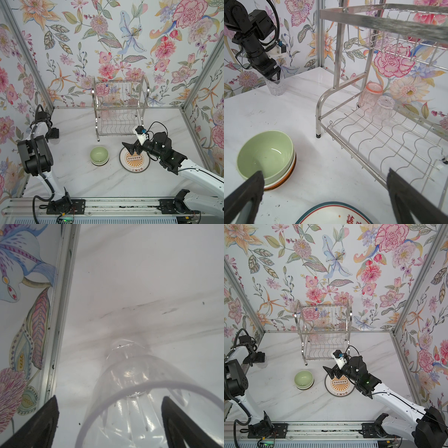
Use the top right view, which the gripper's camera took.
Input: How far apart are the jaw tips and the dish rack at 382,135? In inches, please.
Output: The fingertips are 15.6 inches from the dish rack at 382,135.
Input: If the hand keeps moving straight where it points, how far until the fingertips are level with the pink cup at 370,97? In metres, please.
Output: The pink cup at 370,97 is 0.317 metres ahead.
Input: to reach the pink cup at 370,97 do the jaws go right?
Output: yes
